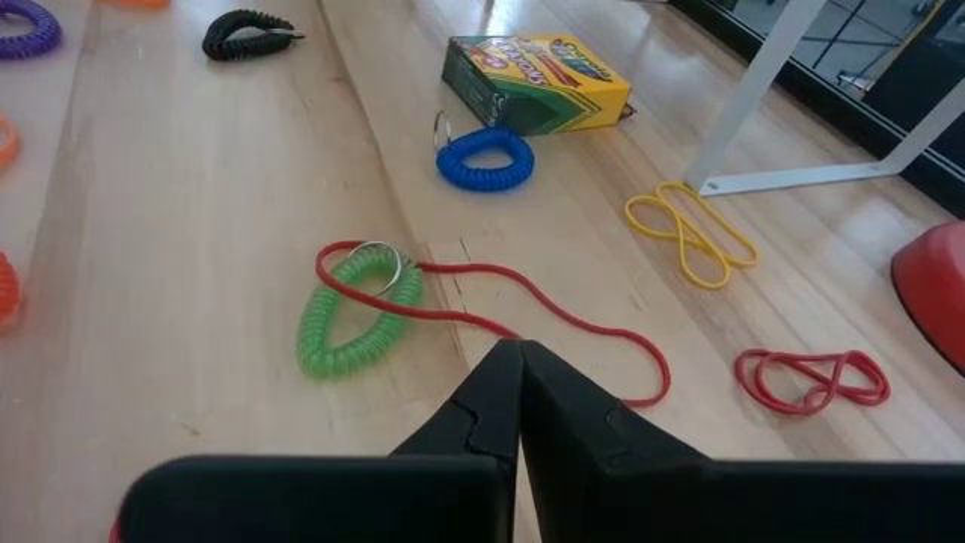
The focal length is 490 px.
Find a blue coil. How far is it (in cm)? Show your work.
Position in the image: (480, 180)
Opposite edges: (436, 159), (534, 159)
Apparent size = 534 − 436 = 98 px
Actual size ≈ 5.3 cm
Depth = focal length × actual size ÷ apparent size = 490 × 5.3 ÷ 98 = 26.5 cm
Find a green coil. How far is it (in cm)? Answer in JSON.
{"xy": [326, 361], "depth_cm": 16.8}
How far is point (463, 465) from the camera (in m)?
0.035
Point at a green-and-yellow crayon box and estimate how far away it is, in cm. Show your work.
Position in the image: (534, 83)
Opposite edges: (451, 86), (628, 83)
Apparent size = √((628 − 451)² + (86 − 83)²) = 177 px
Actual size ≈ 11.1 cm
Depth = focal length × actual size ÷ apparent size = 490 × 11.1 ÷ 177 = 30.7 cm
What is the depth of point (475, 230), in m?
0.230
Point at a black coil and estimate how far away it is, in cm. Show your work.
Position in the image: (226, 50)
Opposite edges: (204, 39), (292, 27)
Apparent size = √((292 − 204)² + (39 − 27)²) = 89 px
Actual size ≈ 5.2 cm
Depth = focal length × actual size ÷ apparent size = 490 × 5.2 ÷ 89 = 28.6 cm
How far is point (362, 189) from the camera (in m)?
0.232
